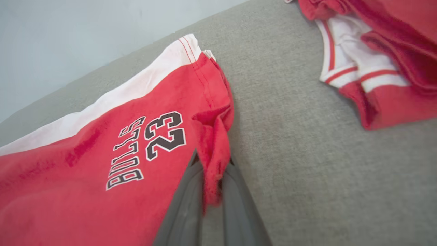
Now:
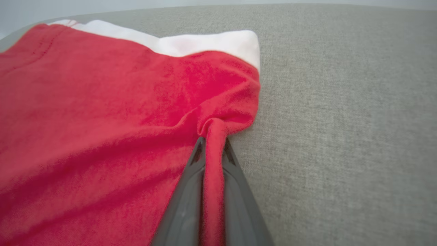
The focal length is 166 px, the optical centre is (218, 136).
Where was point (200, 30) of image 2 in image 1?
[100, 92]
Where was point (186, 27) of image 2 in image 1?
[92, 92]
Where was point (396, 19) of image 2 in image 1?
[228, 29]
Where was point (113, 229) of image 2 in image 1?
out of view
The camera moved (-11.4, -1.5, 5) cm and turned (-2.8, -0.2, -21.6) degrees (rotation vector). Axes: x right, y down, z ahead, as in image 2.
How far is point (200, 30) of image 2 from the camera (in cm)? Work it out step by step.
Match in image 1: (100, 92)
Lens distortion: small
With the camera's turn undone = (100, 92) rotated by (2.8, 0.2, 21.6) degrees = (125, 42)
Shift in x = 125 - 200 = -75 px
Pixels from centre = 125 - 218 = -93 px
Depth = (focal length * move right - pixels from centre * move ahead) / shift = (166 * (-11.4) - (-93) * 5) / (-75) = (-1892.4 - (-465)) / (-75) = -1427.4 / (-75) = 19.0 cm
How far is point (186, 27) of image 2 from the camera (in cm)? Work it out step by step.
Match in image 1: (92, 92)
Lens distortion: small
With the camera's turn undone = (92, 92) rotated by (2.8, 0.2, 21.6) degrees = (117, 39)
Shift in x = 117 - 186 = -69 px
Pixels from centre = 117 - 218 = -101 px
Depth = (focal length * move right - pixels from centre * move ahead) / shift = (166 * (-11.4) - (-101) * 5) / (-69) = (-1892.4 - (-505)) / (-69) = -1387.4 / (-69) = 20.1 cm
